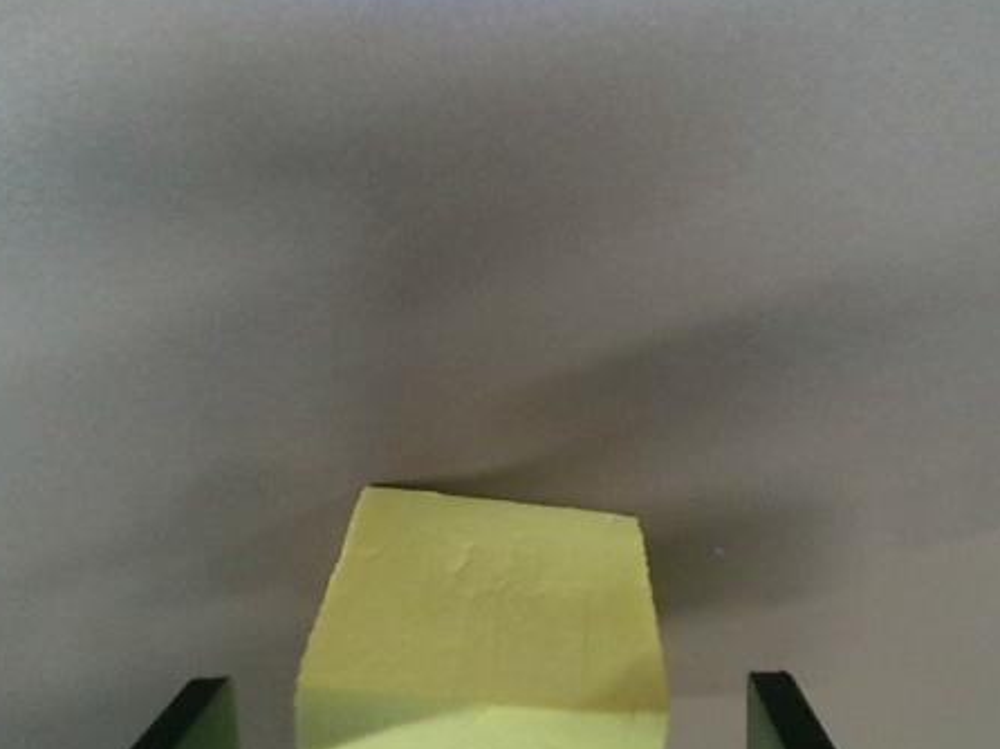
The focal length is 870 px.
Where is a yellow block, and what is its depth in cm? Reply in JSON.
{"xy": [483, 703], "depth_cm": 13.1}
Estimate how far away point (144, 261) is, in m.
0.167
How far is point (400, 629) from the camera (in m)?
0.143
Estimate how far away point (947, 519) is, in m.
0.190
